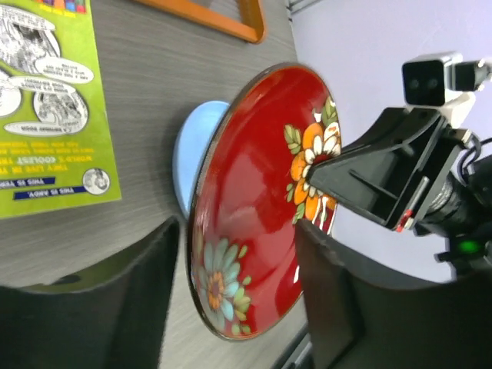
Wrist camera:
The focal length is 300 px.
1. Rotate the picture 90 degrees anticlockwise: which edge, top or bottom, is the green book now closer to?
Bottom.
2. Suppose the right side of the image were blacked out. Would the green book be hidden?
No.
